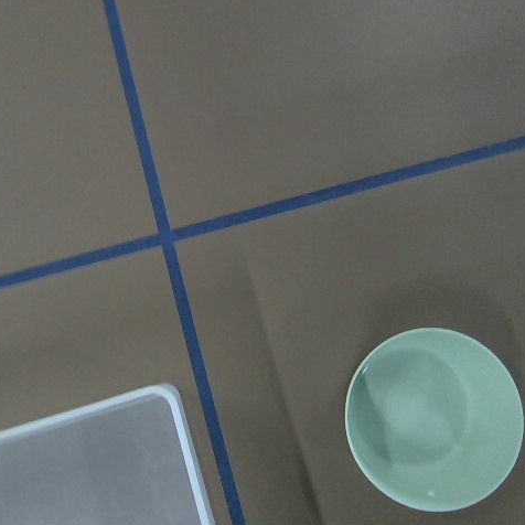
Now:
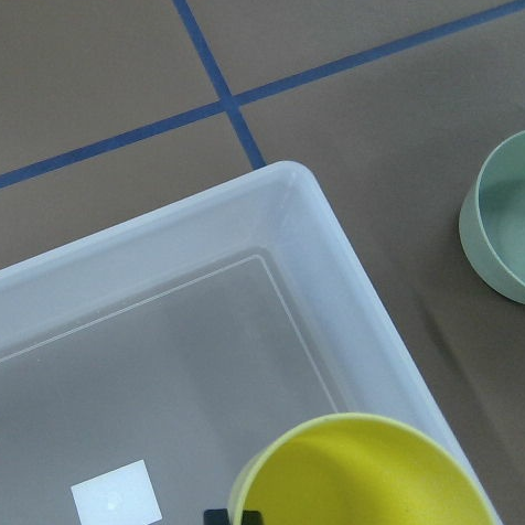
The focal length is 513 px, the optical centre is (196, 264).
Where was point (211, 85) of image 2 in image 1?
[153, 215]
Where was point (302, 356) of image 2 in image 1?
[186, 484]
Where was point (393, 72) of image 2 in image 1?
[326, 222]
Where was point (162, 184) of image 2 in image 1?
[94, 310]
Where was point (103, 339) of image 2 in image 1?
[26, 443]
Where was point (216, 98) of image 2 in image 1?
[155, 230]
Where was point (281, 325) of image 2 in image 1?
[174, 455]
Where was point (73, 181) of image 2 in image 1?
[18, 297]
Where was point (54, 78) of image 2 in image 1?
[12, 192]
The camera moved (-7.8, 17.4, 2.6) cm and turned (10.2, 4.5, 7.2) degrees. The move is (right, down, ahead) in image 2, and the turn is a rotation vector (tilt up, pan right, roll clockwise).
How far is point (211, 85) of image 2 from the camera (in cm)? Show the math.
Same point in image 1: (153, 215)
Lens distortion: small
Without the rotation = (153, 215) rotated by (-10.2, -4.5, -7.2) degrees = (112, 315)
Shift in y = 315 - 85 = 230 px
Pixels from centre = 315 - 264 = 51 px
Depth = (focal length · move down - pixels from centre · move ahead) / shift = (513 · 17.4 - 51 · 2.6) / 230 = (8926.2 - 132.6) / 230 = 8793.6 / 230 = 38.2 cm
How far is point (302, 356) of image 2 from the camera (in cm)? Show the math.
Same point in image 1: (186, 484)
Lens distortion: small
Without the rotation = (186, 484) rotated by (-10.2, -4.5, -7.2) degrees = (179, 605)
Shift in y = 605 - 356 = 249 px
Pixels from centre = 605 - 264 = 341 px
Depth = (focal length · move down - pixels from centre · move ahead) / shift = (513 · 17.4 - 341 · 2.6) / 249 = (8926.2 - 886.6) / 249 = 8039.6 / 249 = 32.3 cm
